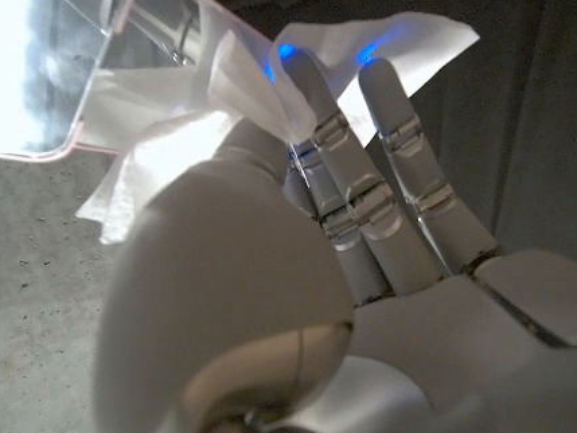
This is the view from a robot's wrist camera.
How far away does point (494,187) sit from the point where this was shot?
A) 192.5cm B) 110.0cm C) 35.9cm D) 62.9cm
Answer:
C) 35.9cm
Estimate the camera's range to point (335,19).
A) 15.6cm B) 45.2cm C) 26.5cm D) 77.1cm
Answer:
B) 45.2cm
What's the camera's distance to point (371,11)?
A) 5.5cm B) 41.0cm C) 21.0cm D) 10.8cm
Answer:
B) 41.0cm
So how far is point (494,187) from point (390,32)?
A) 33.3cm B) 12.7cm C) 20.6cm D) 7.9cm
Answer:
A) 33.3cm
